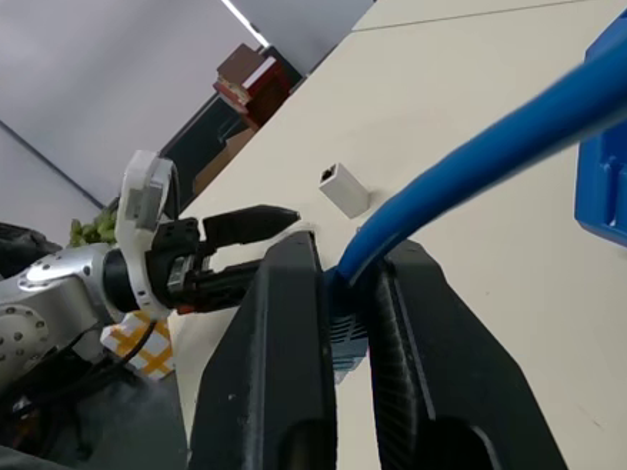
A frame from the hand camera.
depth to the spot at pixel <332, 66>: 660 millimetres
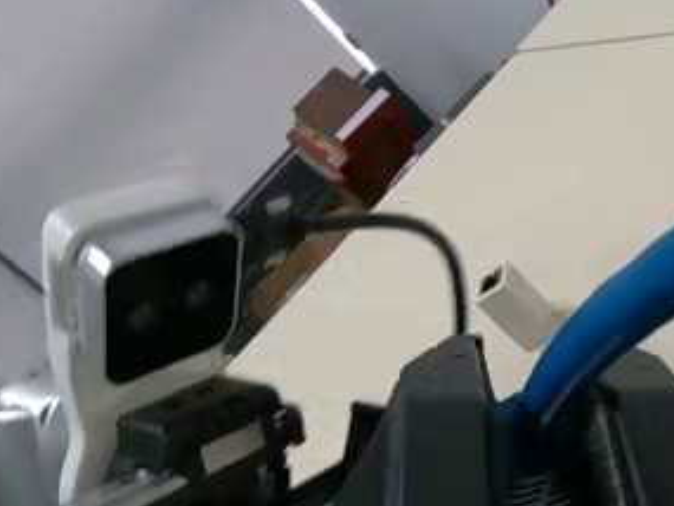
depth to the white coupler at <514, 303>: 384 millimetres
